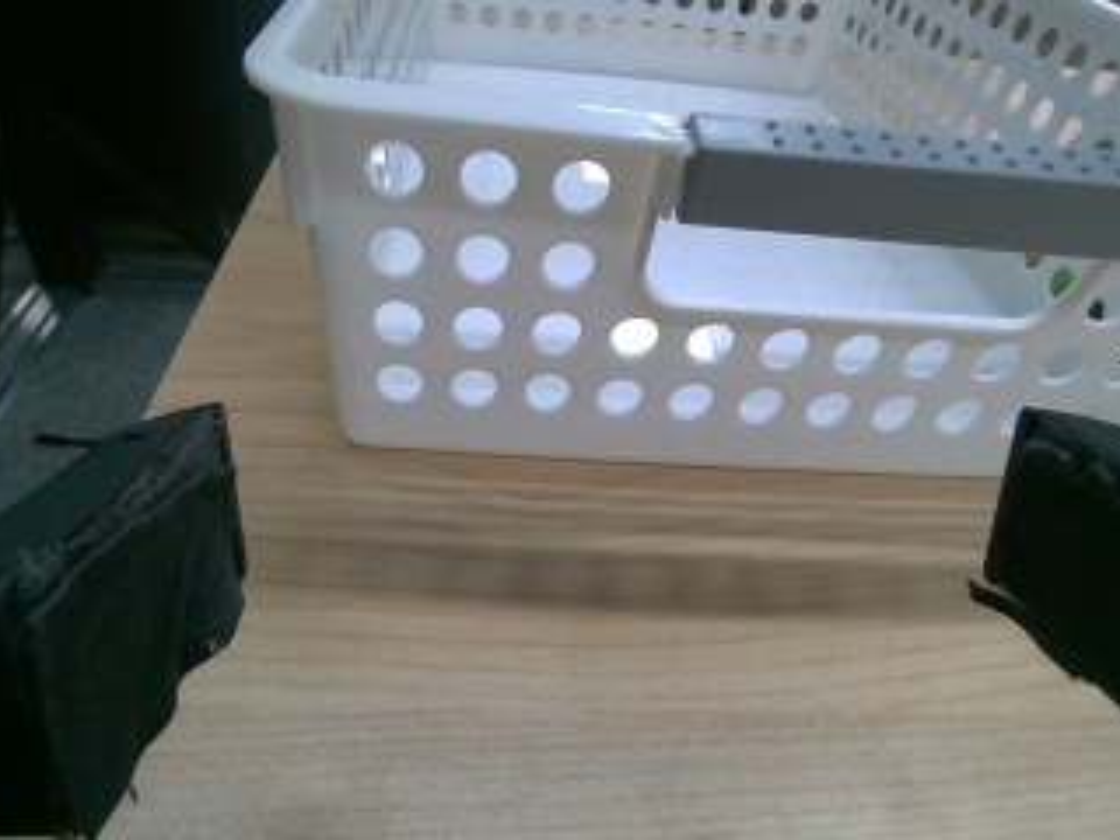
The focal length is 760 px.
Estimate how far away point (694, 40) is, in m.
0.36
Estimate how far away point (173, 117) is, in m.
1.05
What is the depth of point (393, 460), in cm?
16.4
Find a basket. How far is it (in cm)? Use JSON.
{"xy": [530, 330], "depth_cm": 14.9}
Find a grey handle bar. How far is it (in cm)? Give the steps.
Location: (929, 187)
Endpoints: (925, 243), (935, 135)
Span in pixels = sqrt((935 - 925)**2 + (243 - 135)**2) = 108 px
True span ~ 1.7 cm
Distance from the camera = focal length * true span / span in pixels = 760 * 1.7 / 108 = 12.0 cm
